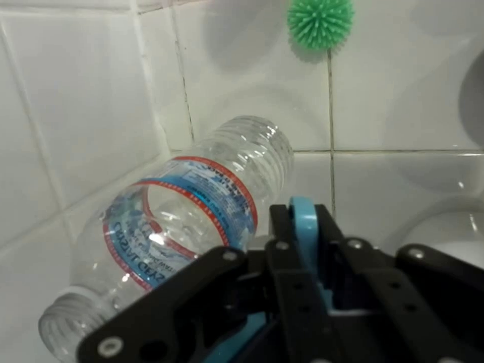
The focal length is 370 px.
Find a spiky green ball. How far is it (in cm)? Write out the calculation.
Location: (320, 22)
Edge pixels: (288, 24), (351, 24)
Apparent span = 351 − 288 = 63 px
Real span ≈ 3.6 cm
Distance = focal length × real span / apparent span = 370 × 3.6 / 63 = 21.1 cm
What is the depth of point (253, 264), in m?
0.126
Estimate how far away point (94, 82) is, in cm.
25.0
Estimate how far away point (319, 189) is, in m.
0.280
